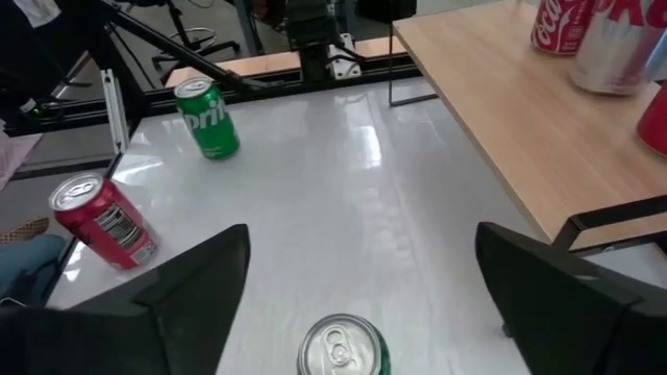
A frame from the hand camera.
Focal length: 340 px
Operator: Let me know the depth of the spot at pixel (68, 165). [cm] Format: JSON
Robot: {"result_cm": 61.3}
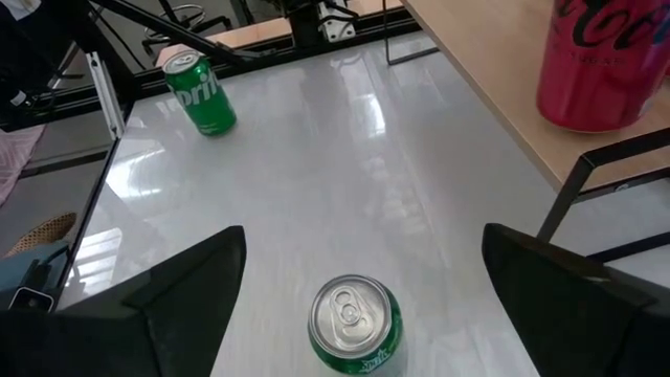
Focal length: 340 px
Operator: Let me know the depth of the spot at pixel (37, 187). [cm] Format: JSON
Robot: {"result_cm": 196.8}
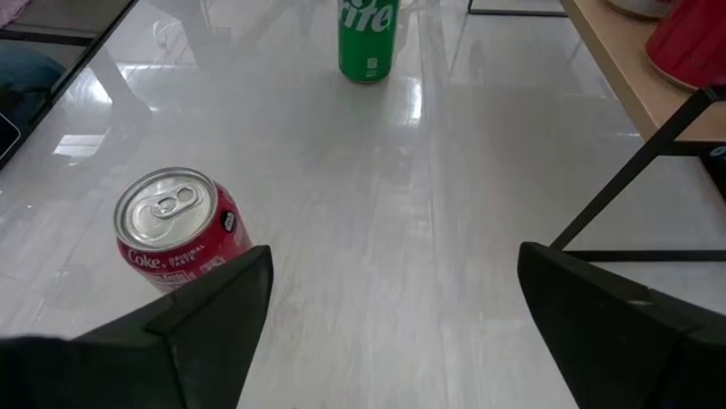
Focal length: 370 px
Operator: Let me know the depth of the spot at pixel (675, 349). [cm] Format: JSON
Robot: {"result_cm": 6.0}
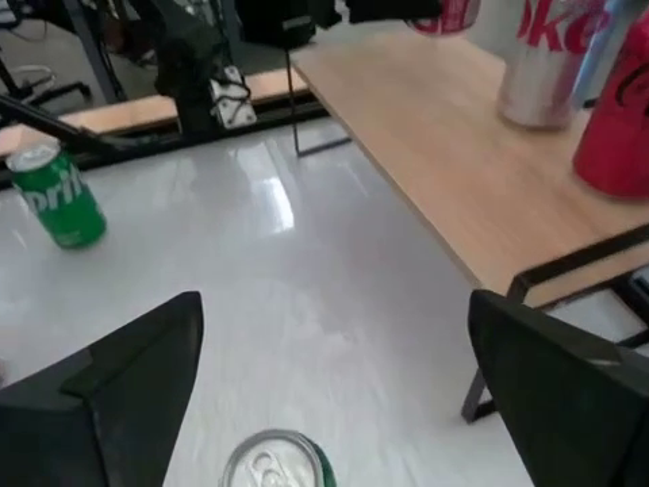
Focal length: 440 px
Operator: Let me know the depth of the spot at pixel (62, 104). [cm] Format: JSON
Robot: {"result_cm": 239.2}
